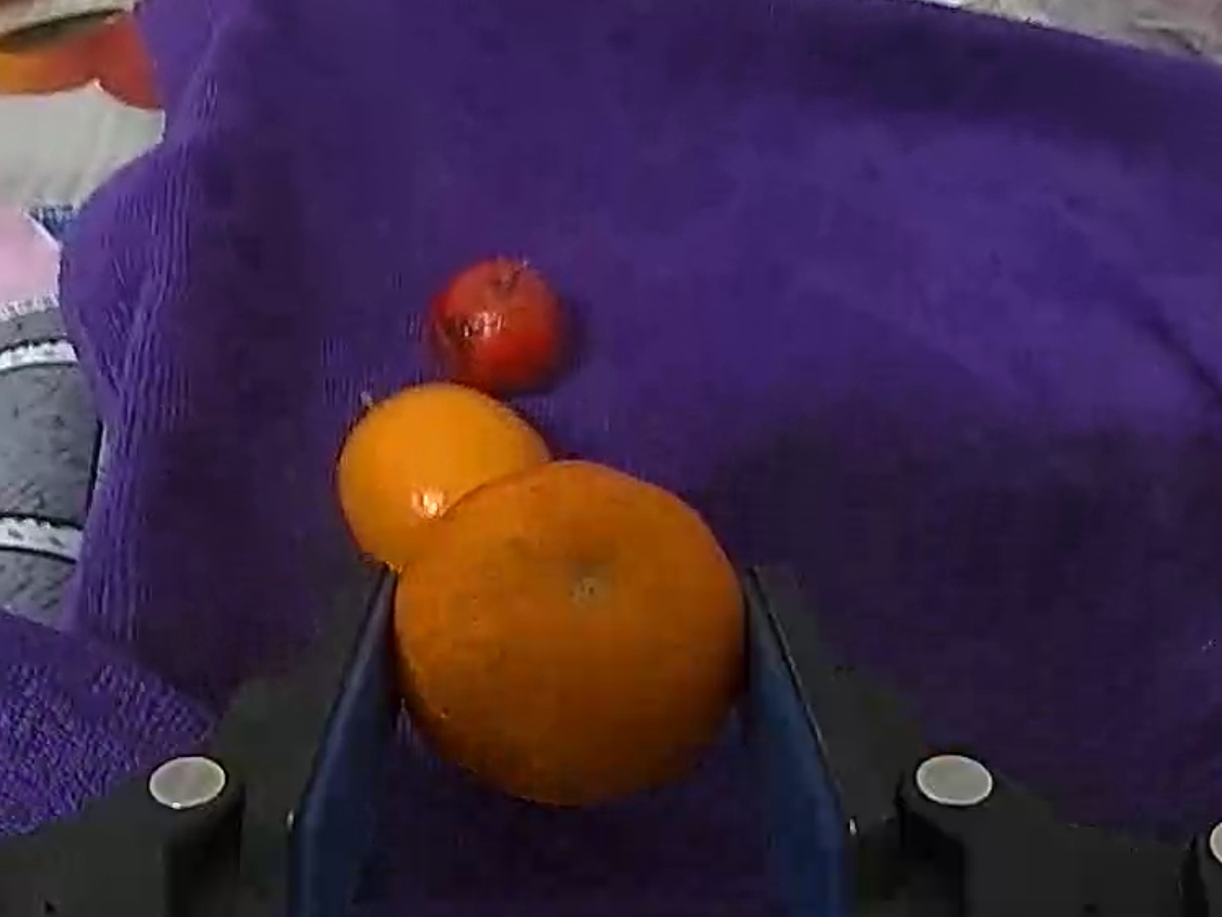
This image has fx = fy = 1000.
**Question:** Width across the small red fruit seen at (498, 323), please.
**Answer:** 2 cm

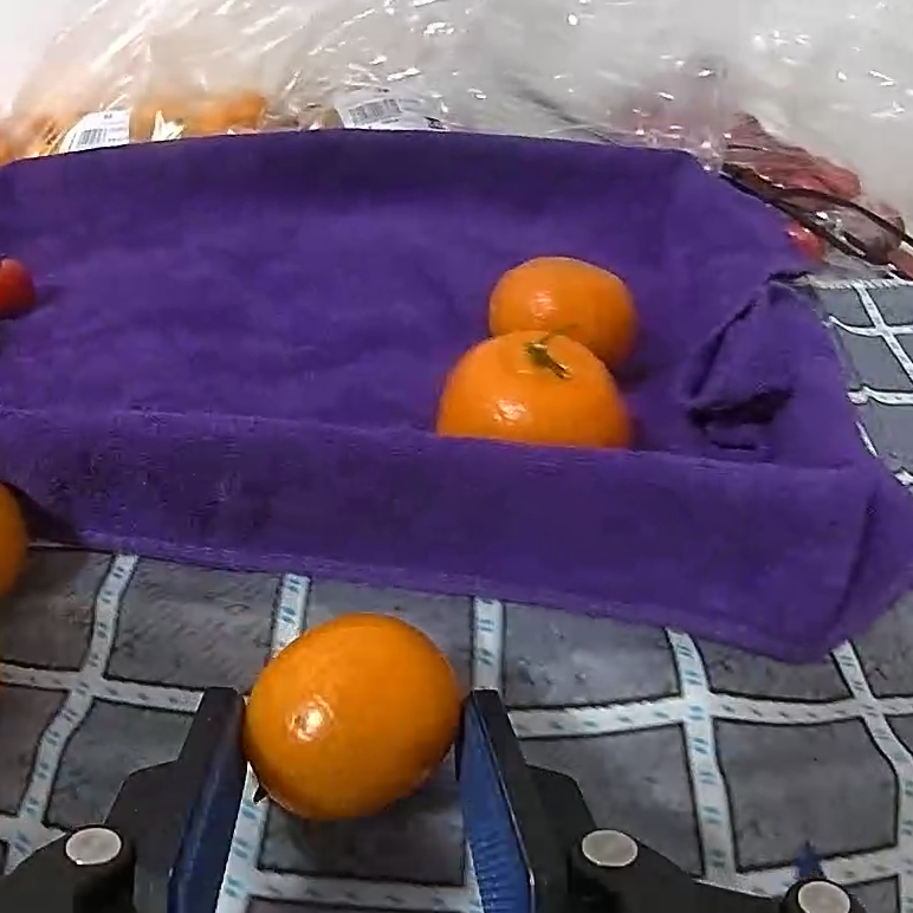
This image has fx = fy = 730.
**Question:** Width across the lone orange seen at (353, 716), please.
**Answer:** 3 cm

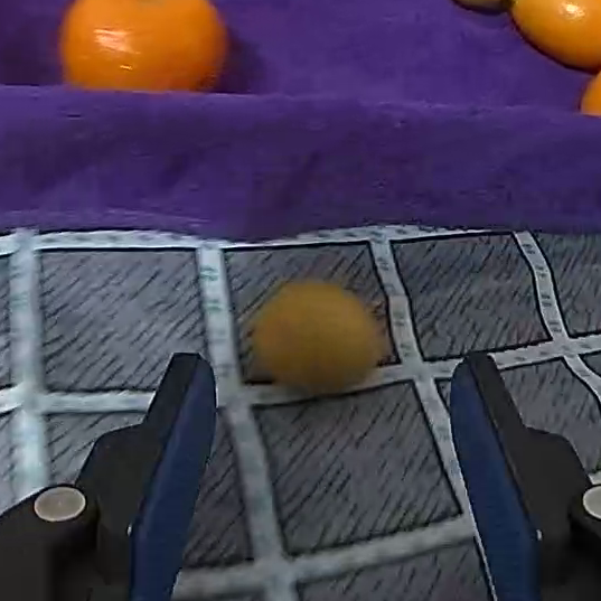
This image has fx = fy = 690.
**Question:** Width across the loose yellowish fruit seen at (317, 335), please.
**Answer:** 3 cm

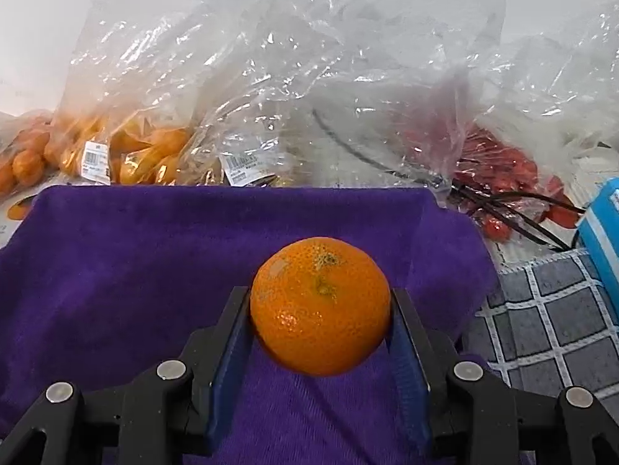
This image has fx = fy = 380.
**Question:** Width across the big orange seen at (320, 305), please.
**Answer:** 4 cm

